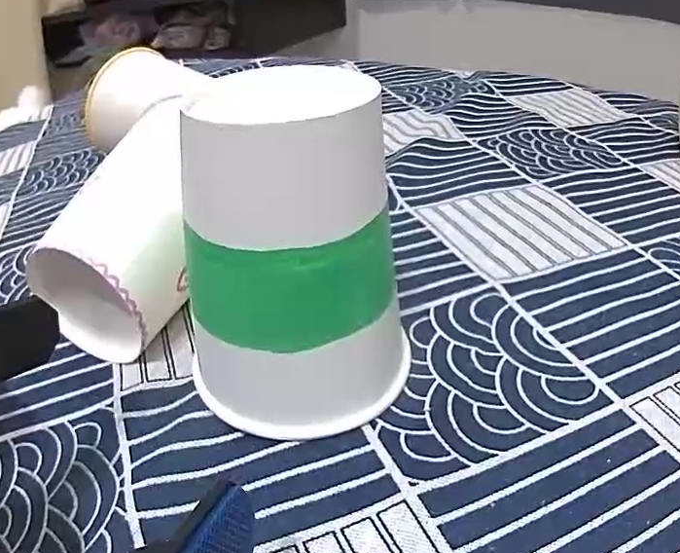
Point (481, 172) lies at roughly 31.9 centimeters from the camera.
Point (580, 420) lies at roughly 16.6 centimeters from the camera.
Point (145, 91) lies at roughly 34.0 centimeters from the camera.
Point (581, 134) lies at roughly 37.1 centimeters from the camera.
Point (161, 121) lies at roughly 22.5 centimeters from the camera.
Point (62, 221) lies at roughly 19.2 centimeters from the camera.
